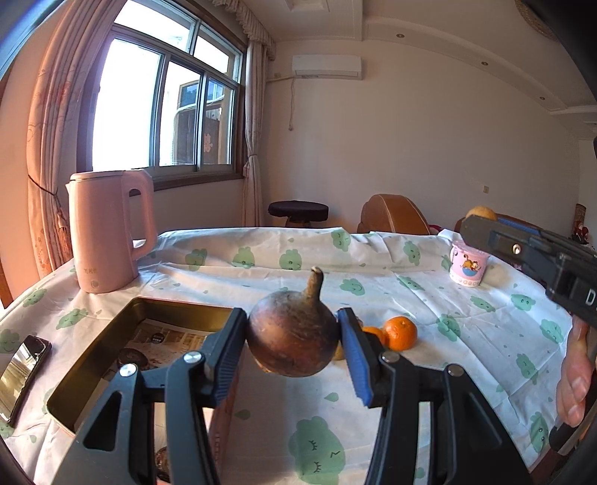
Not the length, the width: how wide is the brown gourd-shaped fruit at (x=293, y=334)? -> Approx. 4.3 centimetres
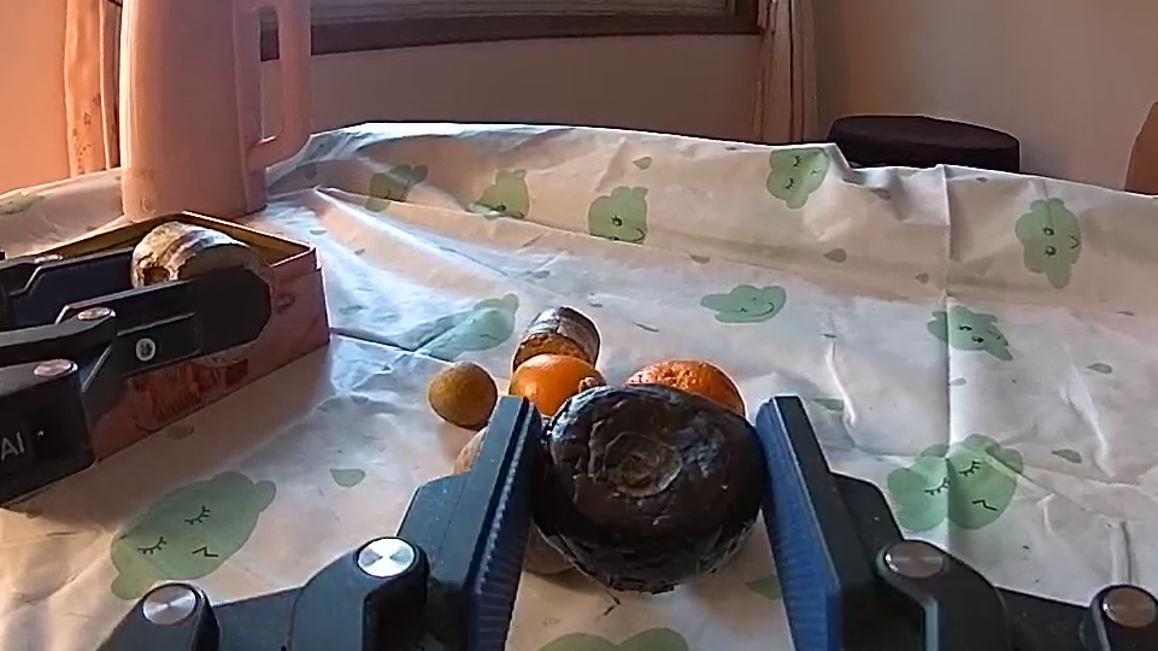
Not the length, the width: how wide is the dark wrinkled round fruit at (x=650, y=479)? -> Approx. 3.3 centimetres
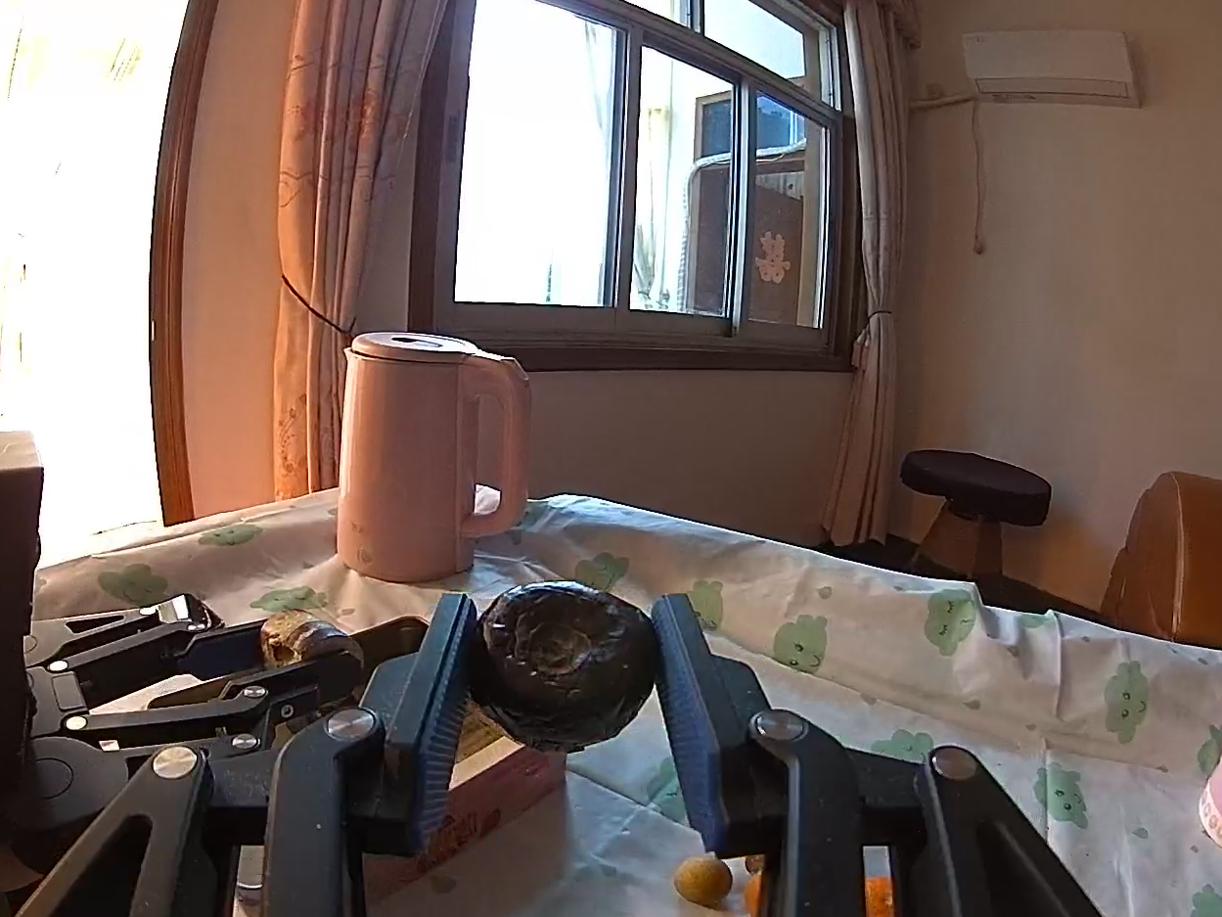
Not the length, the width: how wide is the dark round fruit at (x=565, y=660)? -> Approx. 3.3 centimetres
